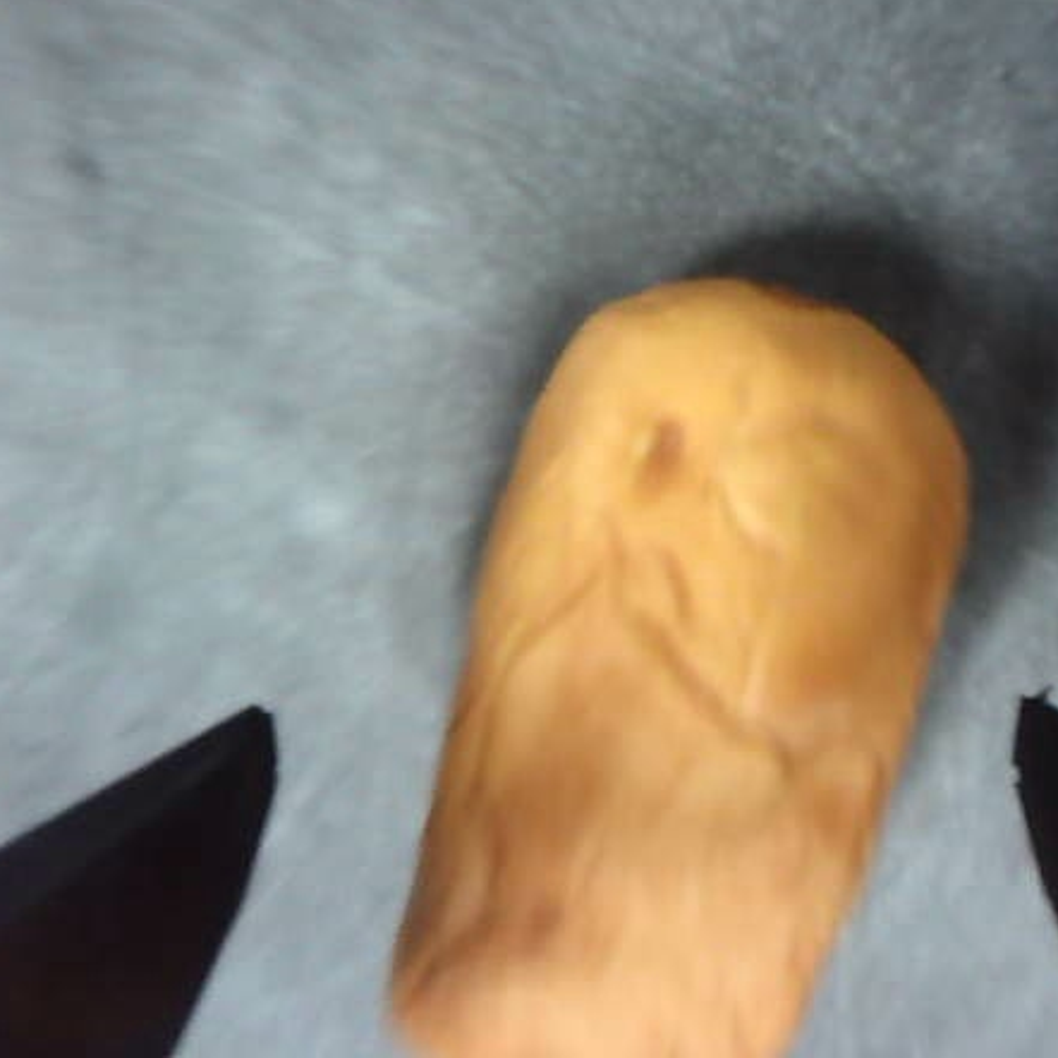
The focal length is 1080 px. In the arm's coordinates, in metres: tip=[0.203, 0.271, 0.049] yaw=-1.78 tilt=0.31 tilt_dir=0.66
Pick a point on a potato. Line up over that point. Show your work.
Potato: at (695, 700)
Spot straight below the gripper: (650, 739)
Gap right in the image ≈ 0.009 m
Gap up in the image ≈ 0.014 m
Image right, in the arm's axes = (cos(yaw), sin(yaw)) = (cos(-1.78), sin(-1.78)) = (-0.208, -0.978)
Image up, in the arm's axes = (-sin(yaw), cos(yaw)) = (0.978, -0.208)
Move = gap right × image right + gap up × image up = 0.009 × (-0.208, -0.978) + 0.014 × (0.978, -0.208) = (0.012, -0.012) m
Target = tip + move = (0.203, 0.271) + (0.012, -0.012) = (0.215, 0.259) m
Length of the move = √(0.012² + (-0.012)²) = 0.017 m
Lined up before the move (within 0.02 m)? 0.017 < 0.02, so yes
